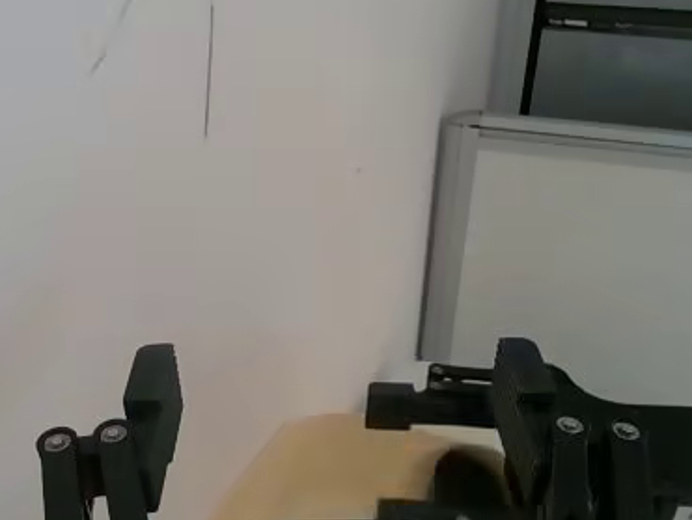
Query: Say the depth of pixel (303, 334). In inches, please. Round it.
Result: Roughly 23 inches.
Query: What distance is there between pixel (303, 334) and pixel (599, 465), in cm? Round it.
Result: Roughly 44 centimeters.
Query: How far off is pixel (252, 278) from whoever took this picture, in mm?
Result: Roughly 473 millimeters.
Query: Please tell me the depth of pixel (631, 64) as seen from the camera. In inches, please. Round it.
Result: Roughly 50 inches.
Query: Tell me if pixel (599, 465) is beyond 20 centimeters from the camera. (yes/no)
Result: No.
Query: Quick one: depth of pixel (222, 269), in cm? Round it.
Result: Roughly 43 centimeters.
